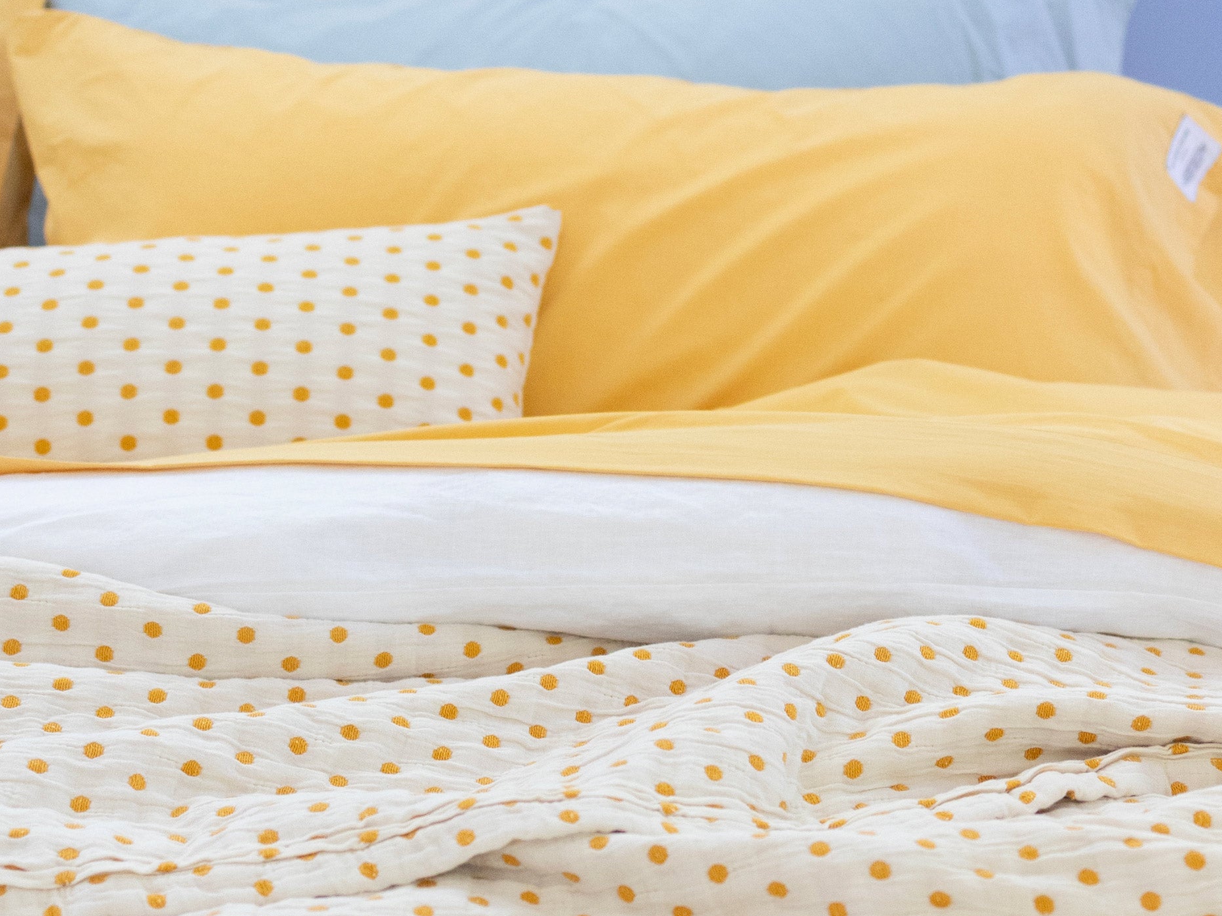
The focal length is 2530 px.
From the lens, the light blue pillow located at column 710, row 20 is about 1.5 meters away.
